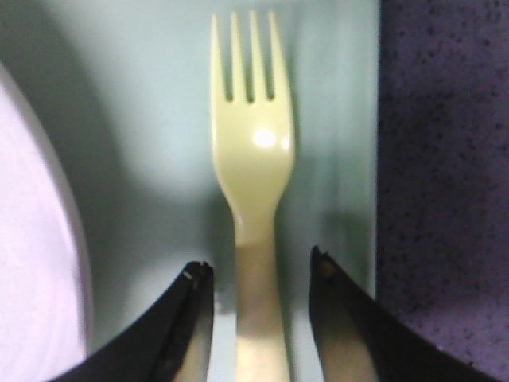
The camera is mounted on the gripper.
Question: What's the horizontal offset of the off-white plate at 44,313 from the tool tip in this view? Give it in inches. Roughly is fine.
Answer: left by 3

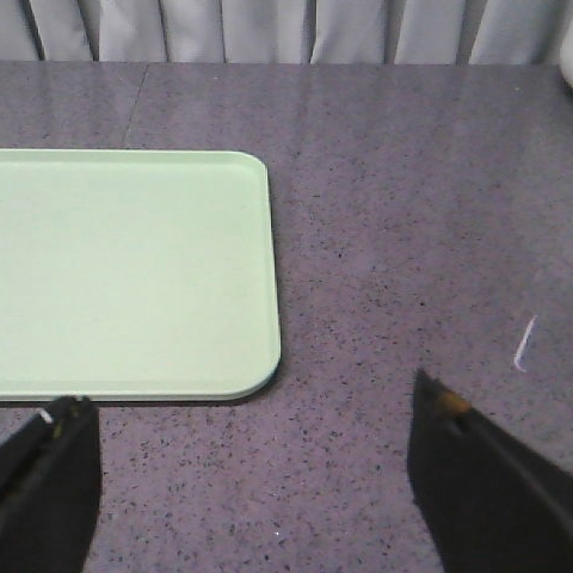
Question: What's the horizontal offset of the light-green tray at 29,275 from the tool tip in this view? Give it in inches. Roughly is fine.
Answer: left by 6

